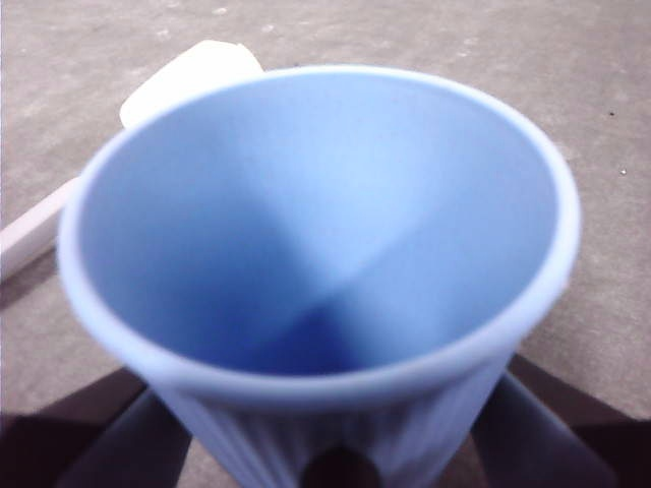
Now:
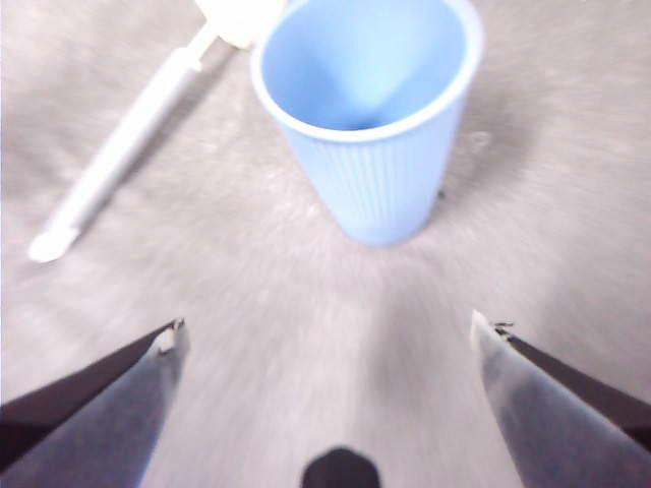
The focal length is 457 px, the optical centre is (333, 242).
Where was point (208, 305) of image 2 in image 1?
out of view
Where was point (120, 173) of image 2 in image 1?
out of view
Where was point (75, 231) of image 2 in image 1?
out of view
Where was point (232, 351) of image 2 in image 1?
out of view
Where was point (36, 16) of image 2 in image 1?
out of view
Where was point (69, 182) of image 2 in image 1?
out of view
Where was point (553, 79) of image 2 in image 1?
[606, 266]
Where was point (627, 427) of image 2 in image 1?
on the gripper
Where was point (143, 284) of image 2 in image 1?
out of view
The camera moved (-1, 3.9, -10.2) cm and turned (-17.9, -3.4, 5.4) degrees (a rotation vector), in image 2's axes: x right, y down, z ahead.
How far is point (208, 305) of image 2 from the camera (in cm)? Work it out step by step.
Same point in image 1: out of view, so can't triangulate
Estimated depth ≈ 25.1 cm
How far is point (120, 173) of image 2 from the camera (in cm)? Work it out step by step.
Same point in image 1: out of view, so can't triangulate
Estimated depth ≈ 30.0 cm
